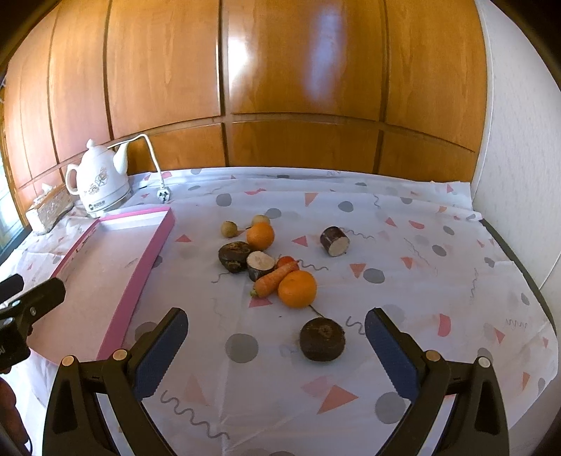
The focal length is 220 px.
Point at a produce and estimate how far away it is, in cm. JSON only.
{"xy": [232, 255], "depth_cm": 25.9}
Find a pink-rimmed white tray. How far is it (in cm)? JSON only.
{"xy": [104, 273], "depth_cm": 24.4}
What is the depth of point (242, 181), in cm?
46.8
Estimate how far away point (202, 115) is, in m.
0.439
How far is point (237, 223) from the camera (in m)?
0.352
